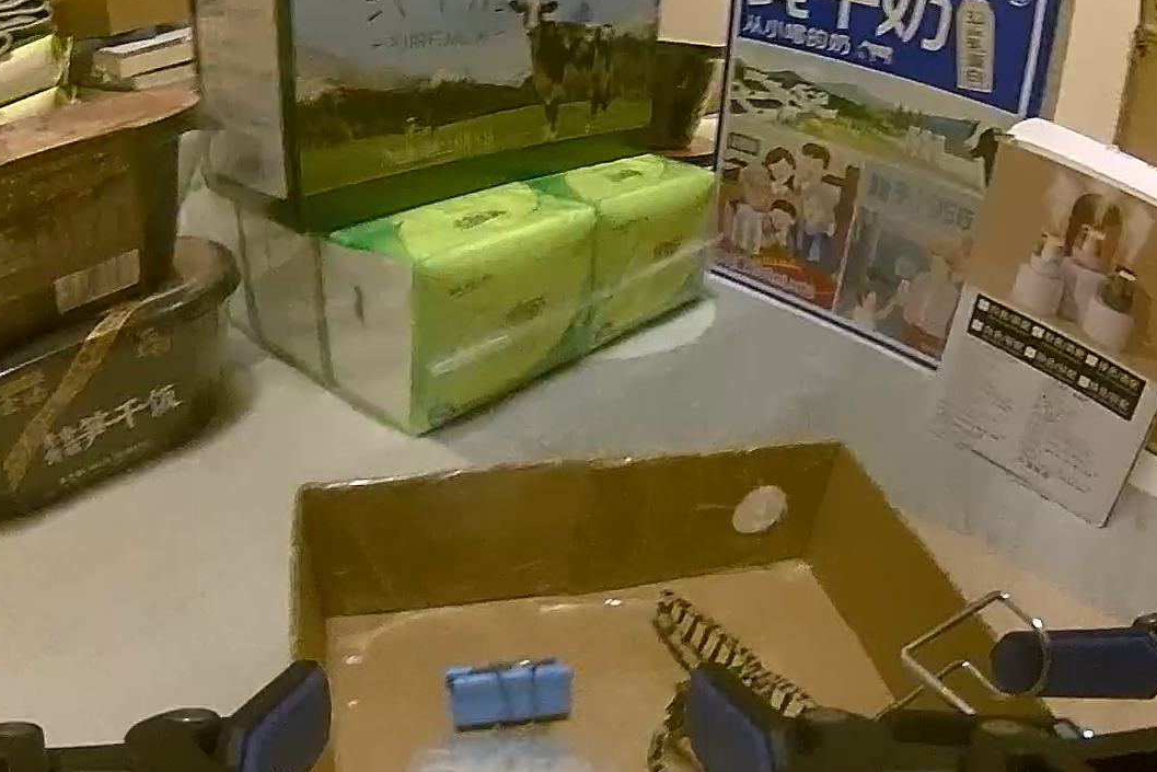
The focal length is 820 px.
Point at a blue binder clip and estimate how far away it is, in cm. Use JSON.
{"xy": [509, 694], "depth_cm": 26.1}
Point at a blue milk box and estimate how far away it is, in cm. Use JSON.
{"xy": [874, 114], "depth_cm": 44.9}
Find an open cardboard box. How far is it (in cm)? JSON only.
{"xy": [567, 486], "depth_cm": 29.0}
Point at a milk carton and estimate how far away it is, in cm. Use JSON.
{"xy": [425, 15], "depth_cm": 35.7}
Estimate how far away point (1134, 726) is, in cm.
26.1
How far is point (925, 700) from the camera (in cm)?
26.0
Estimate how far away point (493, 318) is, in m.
0.396
